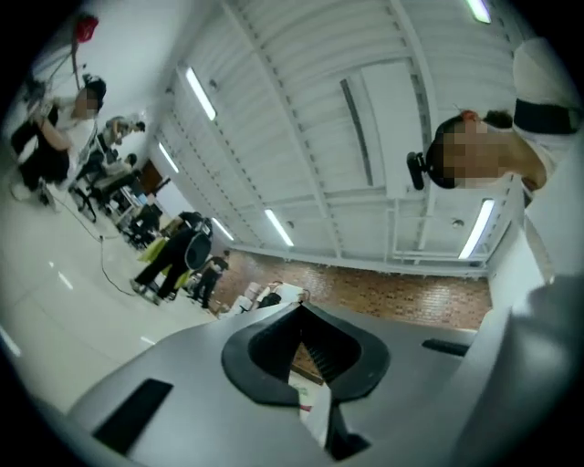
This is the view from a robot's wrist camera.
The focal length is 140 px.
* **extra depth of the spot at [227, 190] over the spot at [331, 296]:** 1.05 meters
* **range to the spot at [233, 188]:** 3.66 meters
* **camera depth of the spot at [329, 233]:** 2.98 meters
